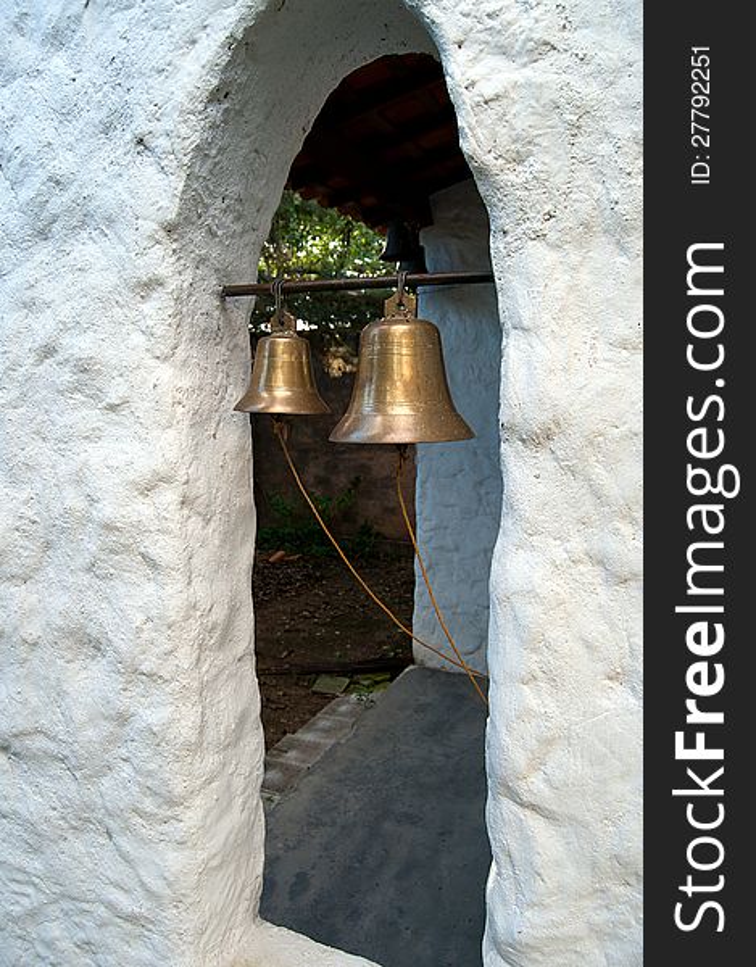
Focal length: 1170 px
the spot at pixel <158, 745> z distance from camera: 2.45 meters
camera-to-brass bell seen at <400, 384> distance: 2.42 meters
distance camera to the spot at pixel <619, 350>: 2.13 meters
depth of the metal support rod seen at <360, 282>: 2.44 meters
the spot at pixel <87, 213> distance to camera: 2.43 meters
